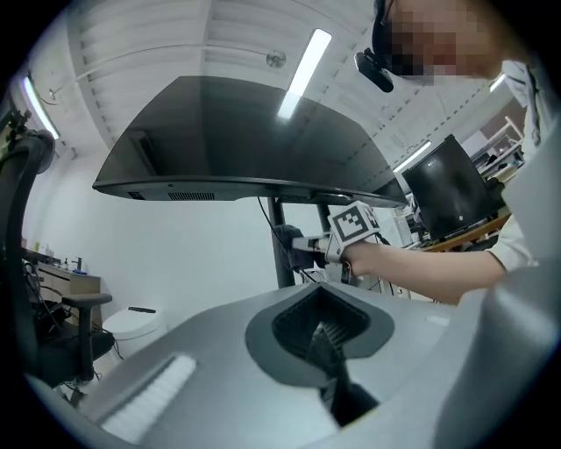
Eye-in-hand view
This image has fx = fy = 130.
* **lens-to-point [369, 315] distance:** 5.2 centimeters
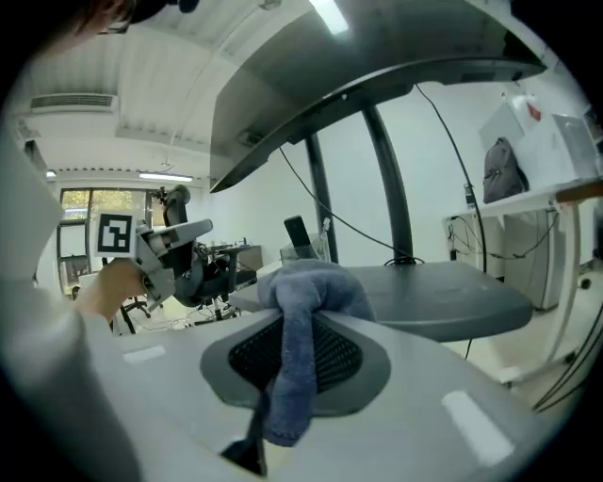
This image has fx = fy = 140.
* **lens-to-cloth seen at [312, 292] distance:** 9.5 centimeters
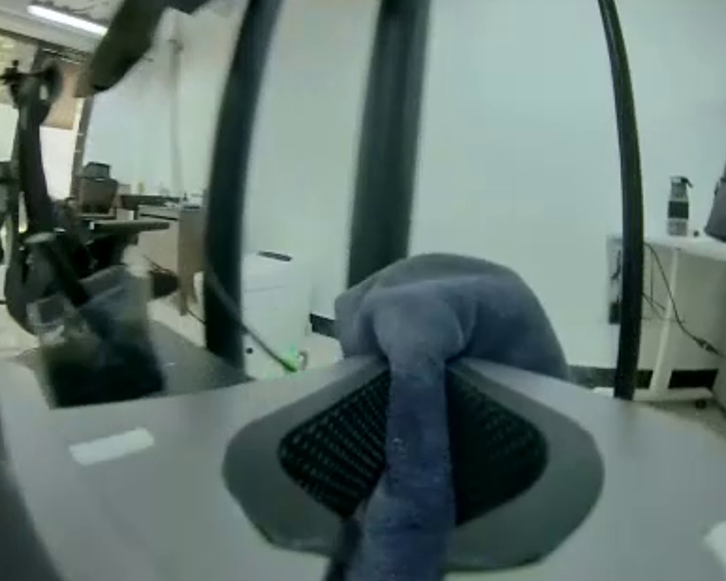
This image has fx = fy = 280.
* **lens-to-cloth seen at [429, 360] distance:** 9.8 centimeters
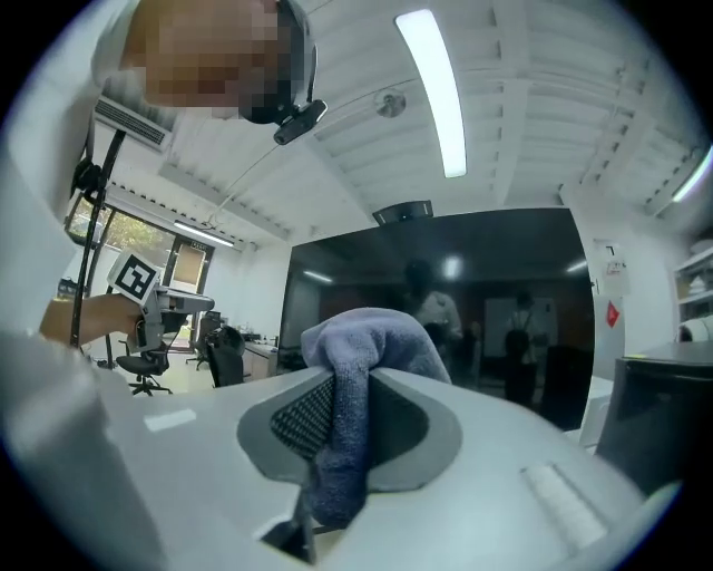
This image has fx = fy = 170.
* **lens-to-point [334, 404] distance:** 8.5 centimeters
